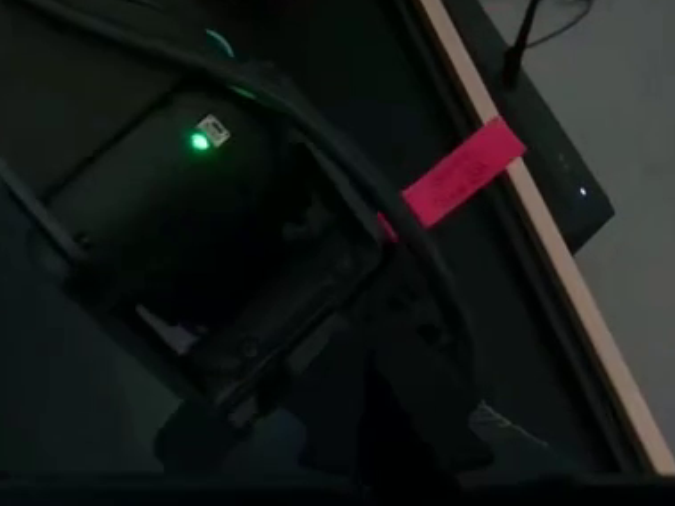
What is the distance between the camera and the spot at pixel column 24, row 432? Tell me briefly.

39.9 cm, roughly.

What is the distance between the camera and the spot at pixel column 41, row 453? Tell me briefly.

39.6 cm, roughly.

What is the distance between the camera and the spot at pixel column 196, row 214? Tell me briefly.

14.5 cm, roughly.

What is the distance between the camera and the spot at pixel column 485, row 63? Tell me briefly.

83.9 cm, roughly.

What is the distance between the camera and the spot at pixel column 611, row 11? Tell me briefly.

143.1 cm, roughly.

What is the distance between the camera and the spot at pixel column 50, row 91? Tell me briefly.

14.1 cm, roughly.

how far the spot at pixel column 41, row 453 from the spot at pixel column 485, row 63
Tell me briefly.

About 73.3 cm apart.

